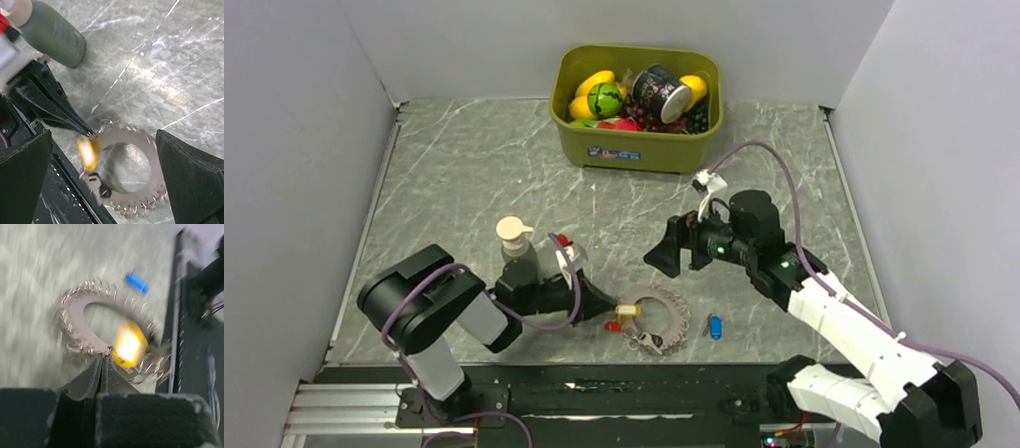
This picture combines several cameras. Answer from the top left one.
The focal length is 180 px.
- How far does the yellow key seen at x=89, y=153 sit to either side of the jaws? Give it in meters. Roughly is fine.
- left 0.03 m
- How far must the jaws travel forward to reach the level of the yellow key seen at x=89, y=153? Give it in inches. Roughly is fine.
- 2 in
